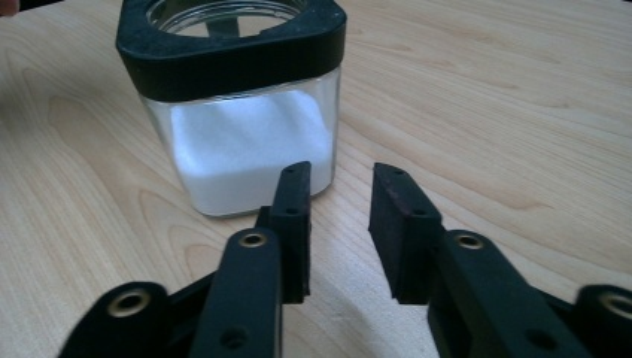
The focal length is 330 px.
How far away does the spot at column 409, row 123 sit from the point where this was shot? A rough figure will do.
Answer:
About 0.20 m.
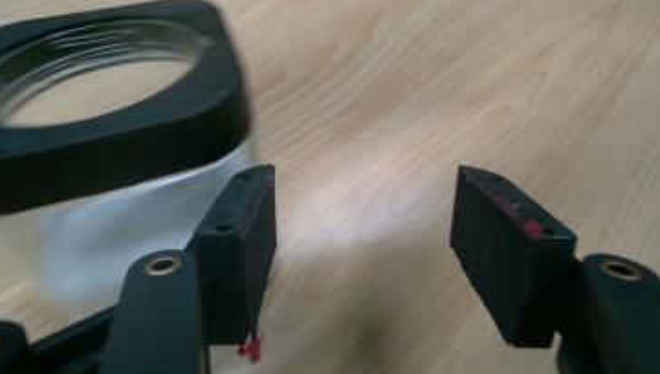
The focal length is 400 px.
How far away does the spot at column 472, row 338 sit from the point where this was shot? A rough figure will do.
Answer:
About 0.13 m.
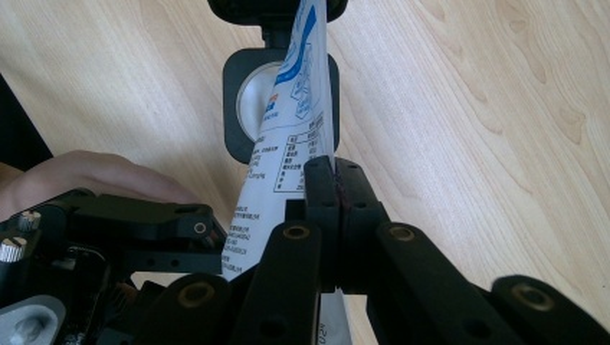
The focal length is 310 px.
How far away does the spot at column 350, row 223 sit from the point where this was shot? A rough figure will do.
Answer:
About 0.08 m.
